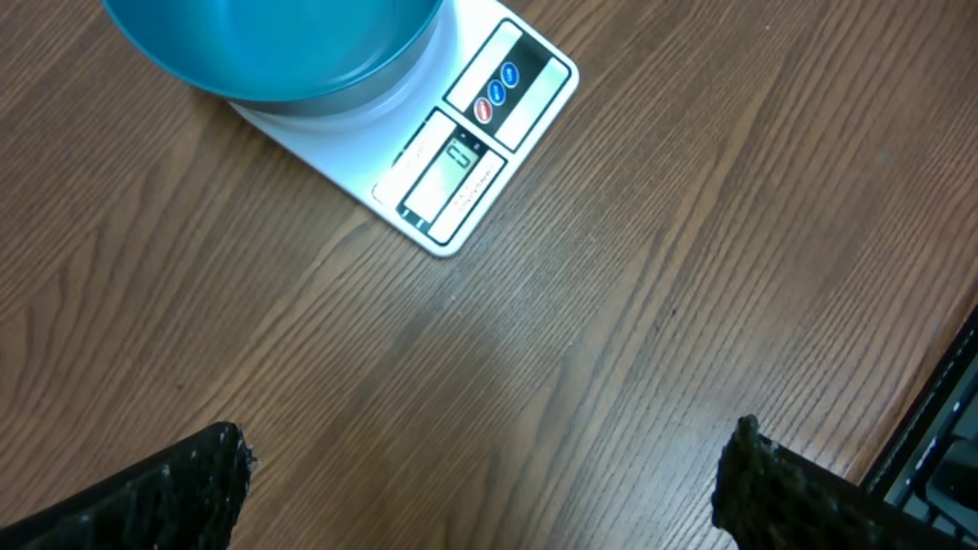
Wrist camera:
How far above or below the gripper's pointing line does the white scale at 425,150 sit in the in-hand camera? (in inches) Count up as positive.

0.3

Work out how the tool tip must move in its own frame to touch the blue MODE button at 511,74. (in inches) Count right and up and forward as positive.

0.5, 2.0, 10.3

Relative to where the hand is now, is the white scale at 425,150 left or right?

left

